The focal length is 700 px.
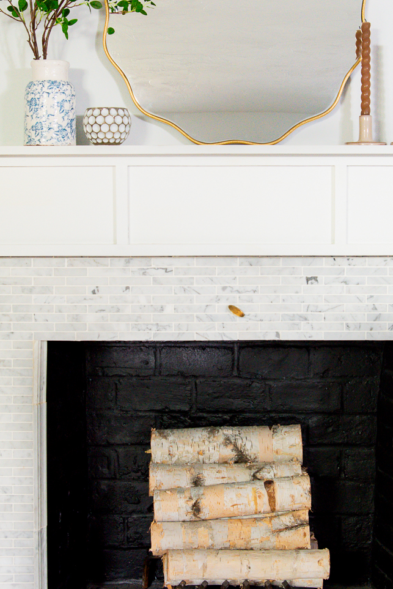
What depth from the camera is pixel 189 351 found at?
238 centimetres

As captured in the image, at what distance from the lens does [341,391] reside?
2.36 meters

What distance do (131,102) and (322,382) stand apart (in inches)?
43.3

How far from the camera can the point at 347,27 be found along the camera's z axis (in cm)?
207

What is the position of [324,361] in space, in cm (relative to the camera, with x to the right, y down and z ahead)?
(43, 23, 235)

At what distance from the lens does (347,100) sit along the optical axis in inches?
83.3

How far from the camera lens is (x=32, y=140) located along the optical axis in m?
1.96

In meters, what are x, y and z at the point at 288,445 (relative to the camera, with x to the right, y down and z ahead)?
(0.30, 0.49, 2.23)

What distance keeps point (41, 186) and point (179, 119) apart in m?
0.46

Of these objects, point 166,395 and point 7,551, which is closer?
point 7,551

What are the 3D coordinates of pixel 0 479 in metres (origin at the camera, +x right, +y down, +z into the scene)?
(-0.56, 0.53, 2.02)

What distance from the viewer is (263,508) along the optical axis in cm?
212

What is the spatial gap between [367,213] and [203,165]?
0.48 meters

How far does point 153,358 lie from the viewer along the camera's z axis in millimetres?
2386

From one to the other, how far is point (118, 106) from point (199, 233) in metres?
0.49

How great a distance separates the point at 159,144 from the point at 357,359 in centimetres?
97

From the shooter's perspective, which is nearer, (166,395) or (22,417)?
(22,417)

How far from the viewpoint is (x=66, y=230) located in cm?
197

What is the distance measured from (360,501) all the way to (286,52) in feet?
4.90

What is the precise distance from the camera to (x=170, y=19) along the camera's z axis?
2071mm
